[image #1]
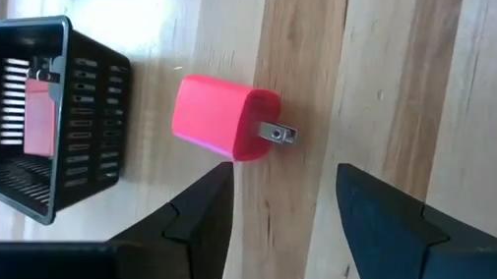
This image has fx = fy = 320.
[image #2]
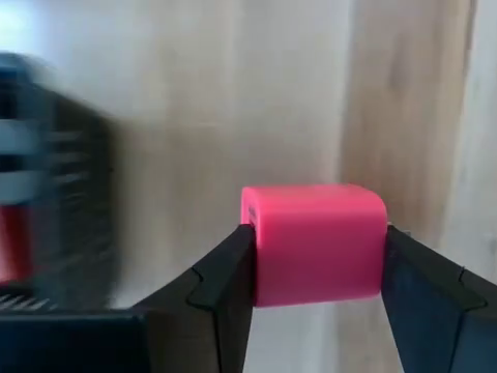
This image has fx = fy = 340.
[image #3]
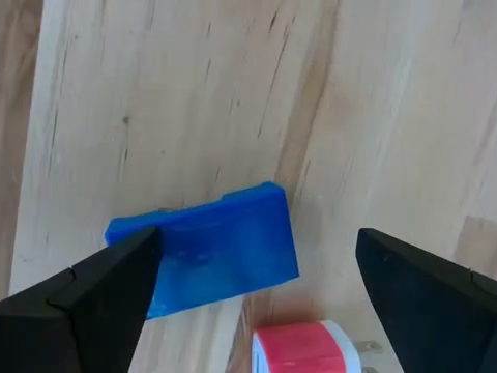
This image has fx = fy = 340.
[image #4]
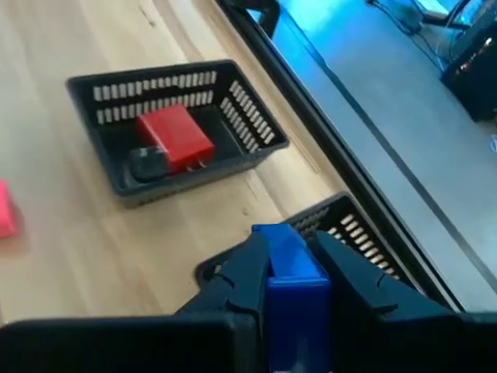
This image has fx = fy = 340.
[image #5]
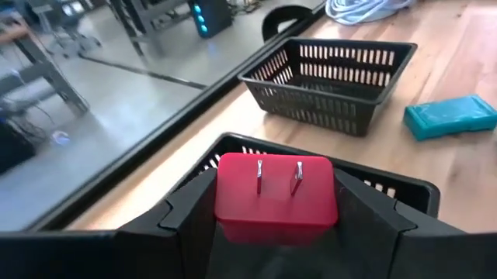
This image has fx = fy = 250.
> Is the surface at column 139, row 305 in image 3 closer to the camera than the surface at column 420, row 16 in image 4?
Yep.
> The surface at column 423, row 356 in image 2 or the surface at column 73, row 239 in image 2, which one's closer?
The surface at column 423, row 356 in image 2.
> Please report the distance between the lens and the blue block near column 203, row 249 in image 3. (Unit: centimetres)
10.6 cm.
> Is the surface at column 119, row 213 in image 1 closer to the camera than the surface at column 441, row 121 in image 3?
Nope.
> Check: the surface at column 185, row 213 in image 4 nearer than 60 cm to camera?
Yep.
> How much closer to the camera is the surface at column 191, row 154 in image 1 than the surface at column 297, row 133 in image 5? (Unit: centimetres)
8.6 cm.
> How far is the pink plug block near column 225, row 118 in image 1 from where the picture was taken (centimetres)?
13.8 cm.
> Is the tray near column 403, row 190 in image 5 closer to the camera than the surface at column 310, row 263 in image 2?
Nope.
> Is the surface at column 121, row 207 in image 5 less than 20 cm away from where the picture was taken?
Nope.
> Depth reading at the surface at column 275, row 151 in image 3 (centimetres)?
11.7 cm.
